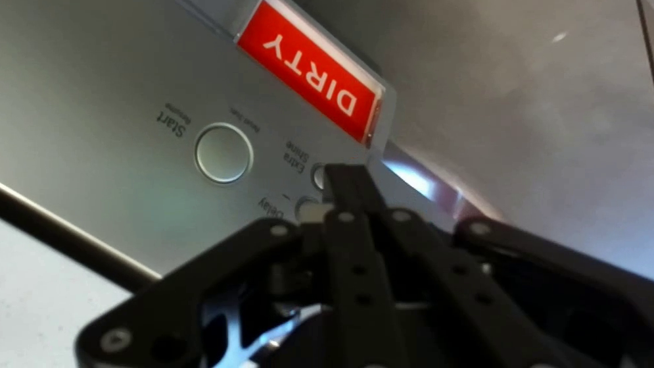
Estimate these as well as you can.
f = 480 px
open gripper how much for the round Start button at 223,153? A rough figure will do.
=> ~0.02 metres
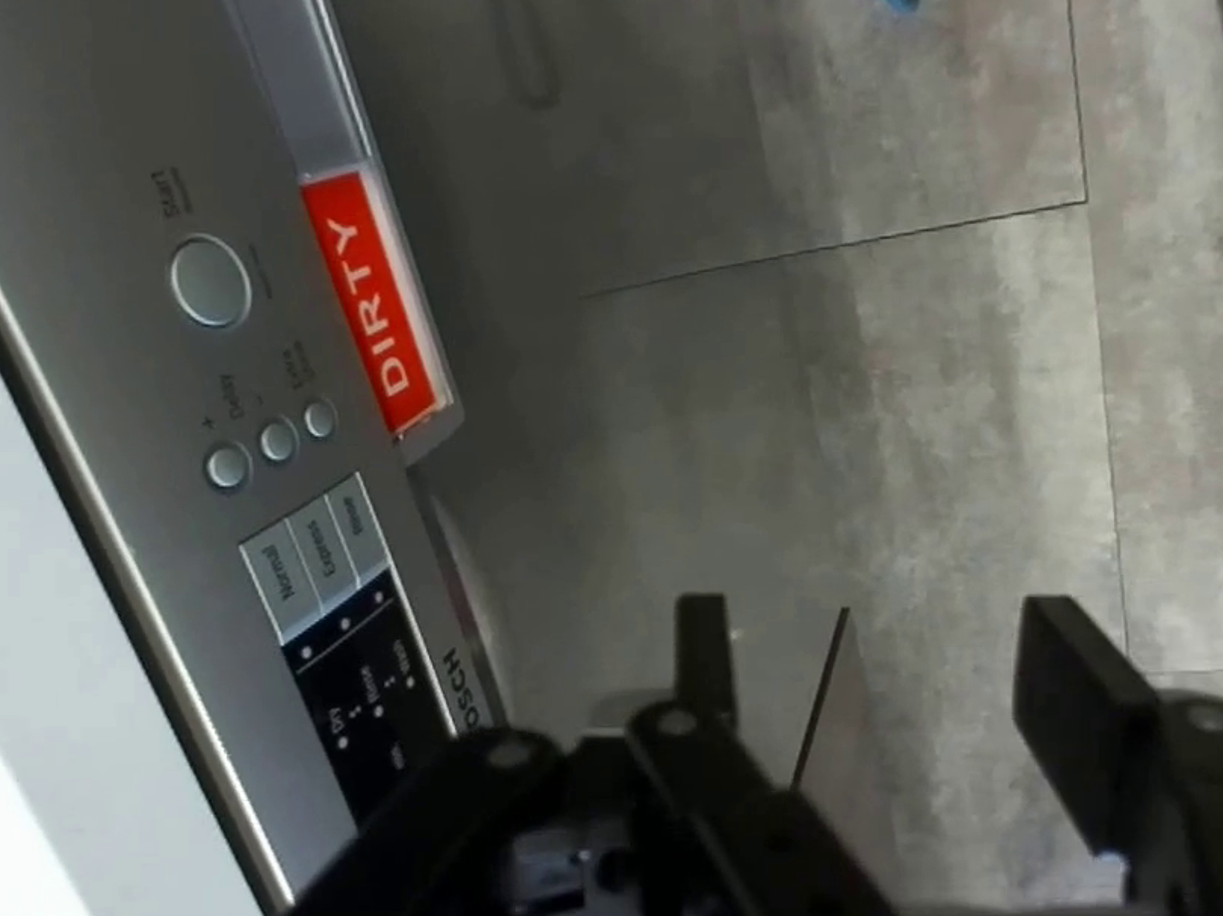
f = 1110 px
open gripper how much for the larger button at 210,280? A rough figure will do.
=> ~0.02 metres
